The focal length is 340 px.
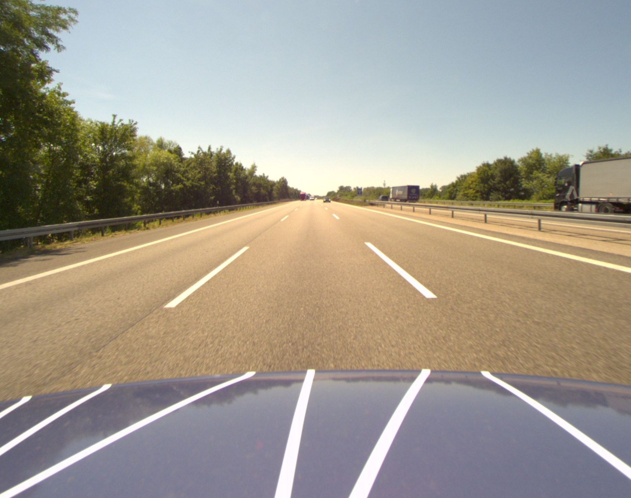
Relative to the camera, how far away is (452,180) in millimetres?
78577

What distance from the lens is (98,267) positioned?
883cm

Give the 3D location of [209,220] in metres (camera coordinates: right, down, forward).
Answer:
(-8.14, -2.24, 25.70)

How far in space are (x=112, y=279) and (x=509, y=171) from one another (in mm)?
60809

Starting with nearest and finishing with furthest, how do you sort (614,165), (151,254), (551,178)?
(151,254) < (614,165) < (551,178)

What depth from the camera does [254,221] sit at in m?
22.5

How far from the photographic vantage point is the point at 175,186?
33487mm

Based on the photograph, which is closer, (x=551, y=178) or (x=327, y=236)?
(x=327, y=236)

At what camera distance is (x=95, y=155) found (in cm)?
2062

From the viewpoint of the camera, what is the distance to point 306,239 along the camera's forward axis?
13.1 m

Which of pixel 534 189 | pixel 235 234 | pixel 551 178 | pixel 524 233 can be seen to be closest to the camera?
pixel 524 233

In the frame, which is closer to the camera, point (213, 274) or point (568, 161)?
point (213, 274)

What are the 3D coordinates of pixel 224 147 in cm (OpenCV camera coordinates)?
(-1317, -1472, 4720)

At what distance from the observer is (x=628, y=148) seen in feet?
125

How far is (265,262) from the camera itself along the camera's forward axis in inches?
345

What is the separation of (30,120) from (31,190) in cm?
411

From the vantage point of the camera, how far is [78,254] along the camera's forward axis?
36.7 ft

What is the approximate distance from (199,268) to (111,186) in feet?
54.4

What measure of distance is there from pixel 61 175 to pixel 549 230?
77.0 ft

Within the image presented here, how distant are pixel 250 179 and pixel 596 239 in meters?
66.9

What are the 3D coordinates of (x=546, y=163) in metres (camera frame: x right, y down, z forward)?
(35.81, -13.41, 51.99)

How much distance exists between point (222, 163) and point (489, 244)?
139ft

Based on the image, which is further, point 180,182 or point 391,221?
point 180,182
